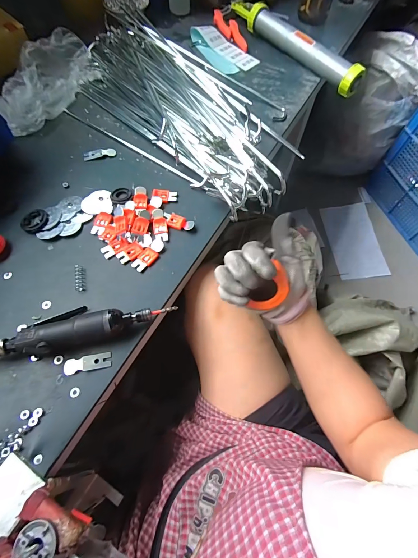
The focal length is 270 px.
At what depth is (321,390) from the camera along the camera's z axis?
348mm

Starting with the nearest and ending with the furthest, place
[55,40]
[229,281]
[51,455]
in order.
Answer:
1. [229,281]
2. [51,455]
3. [55,40]

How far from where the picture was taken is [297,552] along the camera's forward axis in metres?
0.189

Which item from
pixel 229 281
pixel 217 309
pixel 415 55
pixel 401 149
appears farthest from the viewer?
pixel 401 149

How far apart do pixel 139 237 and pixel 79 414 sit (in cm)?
27.4

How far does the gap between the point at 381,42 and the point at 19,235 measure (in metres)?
1.304

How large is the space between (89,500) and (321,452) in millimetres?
356

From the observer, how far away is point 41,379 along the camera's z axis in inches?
15.18

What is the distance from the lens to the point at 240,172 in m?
0.485

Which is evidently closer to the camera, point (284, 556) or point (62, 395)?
point (284, 556)

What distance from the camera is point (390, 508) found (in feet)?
0.614

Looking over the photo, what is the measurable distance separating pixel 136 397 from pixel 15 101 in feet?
2.674

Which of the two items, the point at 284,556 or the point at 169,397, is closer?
the point at 284,556

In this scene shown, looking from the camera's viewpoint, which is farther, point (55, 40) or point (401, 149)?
point (401, 149)

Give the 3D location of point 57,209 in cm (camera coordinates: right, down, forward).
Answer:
(-26.6, -12.4, 49.1)

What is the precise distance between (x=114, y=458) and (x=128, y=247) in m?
0.666

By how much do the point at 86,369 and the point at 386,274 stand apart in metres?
1.097

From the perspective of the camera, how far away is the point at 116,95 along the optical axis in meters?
0.605

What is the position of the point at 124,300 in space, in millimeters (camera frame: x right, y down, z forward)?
(-131, 34, 432)

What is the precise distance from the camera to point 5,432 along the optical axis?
361 millimetres

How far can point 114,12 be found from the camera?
2.171 ft

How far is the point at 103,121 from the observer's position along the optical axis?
0.587 m

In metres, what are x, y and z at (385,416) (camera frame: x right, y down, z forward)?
(0.220, 0.170, 0.330)
